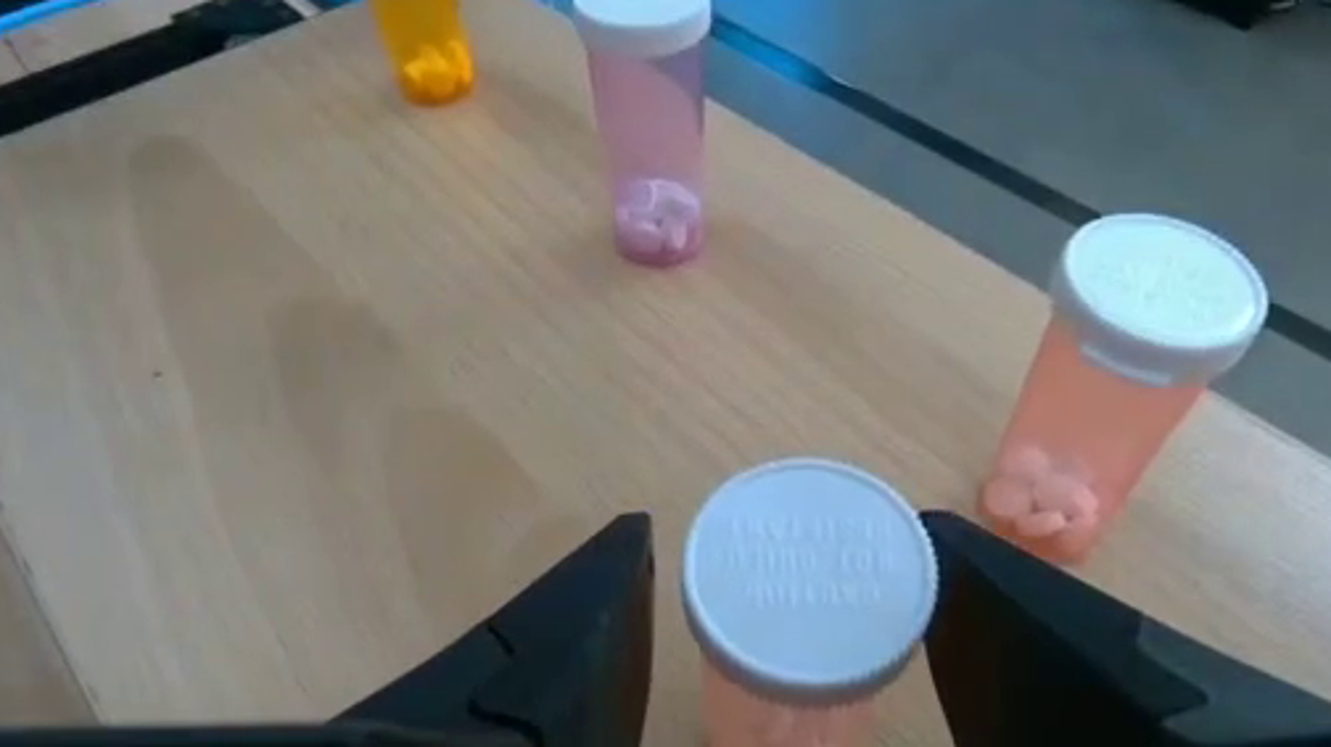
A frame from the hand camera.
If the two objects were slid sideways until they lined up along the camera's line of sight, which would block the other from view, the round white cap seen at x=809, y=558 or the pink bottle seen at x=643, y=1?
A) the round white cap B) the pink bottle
A
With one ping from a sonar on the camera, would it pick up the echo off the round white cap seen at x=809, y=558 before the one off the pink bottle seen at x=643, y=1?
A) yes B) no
A
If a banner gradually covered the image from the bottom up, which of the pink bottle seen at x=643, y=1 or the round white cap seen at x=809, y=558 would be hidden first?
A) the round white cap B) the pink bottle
A
